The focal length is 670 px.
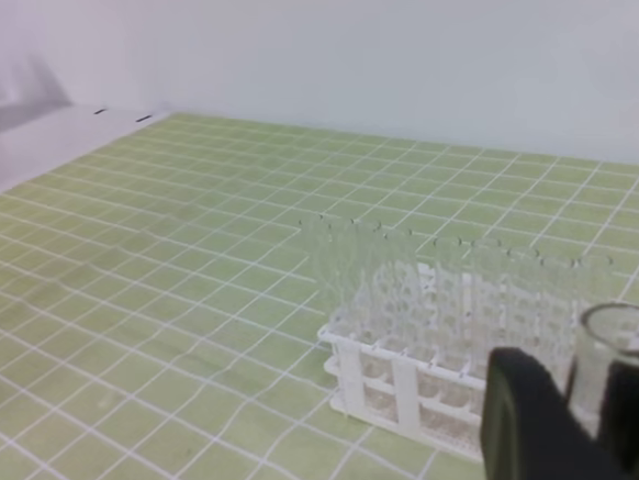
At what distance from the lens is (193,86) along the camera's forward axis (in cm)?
114.1

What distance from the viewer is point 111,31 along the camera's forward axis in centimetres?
120.3

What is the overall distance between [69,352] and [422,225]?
1.181ft

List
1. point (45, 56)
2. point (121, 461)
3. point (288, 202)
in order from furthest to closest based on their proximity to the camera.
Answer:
point (45, 56) > point (288, 202) > point (121, 461)

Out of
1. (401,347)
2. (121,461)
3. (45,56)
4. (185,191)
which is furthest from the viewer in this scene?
(45,56)

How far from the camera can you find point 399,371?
1.341 ft

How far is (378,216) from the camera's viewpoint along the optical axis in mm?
725

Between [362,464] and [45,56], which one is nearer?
[362,464]

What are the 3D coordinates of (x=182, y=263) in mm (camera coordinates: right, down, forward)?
(-142, 24, 693)

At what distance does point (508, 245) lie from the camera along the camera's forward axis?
0.633 metres

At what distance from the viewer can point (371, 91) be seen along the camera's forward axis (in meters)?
0.925

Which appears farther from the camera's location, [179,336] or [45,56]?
[45,56]

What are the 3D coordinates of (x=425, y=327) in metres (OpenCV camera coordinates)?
(0.065, 0.054, 0.406)

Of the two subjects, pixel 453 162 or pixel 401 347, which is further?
pixel 453 162

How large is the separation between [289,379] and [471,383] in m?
0.166

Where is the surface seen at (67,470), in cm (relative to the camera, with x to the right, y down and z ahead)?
(-17.1, 15.6, 45.0)

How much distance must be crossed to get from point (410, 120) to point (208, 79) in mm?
380

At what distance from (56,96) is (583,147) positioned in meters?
1.078

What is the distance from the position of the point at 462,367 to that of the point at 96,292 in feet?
1.344

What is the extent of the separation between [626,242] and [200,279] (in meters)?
0.399

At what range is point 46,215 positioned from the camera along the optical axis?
33.65 inches

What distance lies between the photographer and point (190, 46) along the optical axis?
3.610 ft

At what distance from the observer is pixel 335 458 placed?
0.428 metres
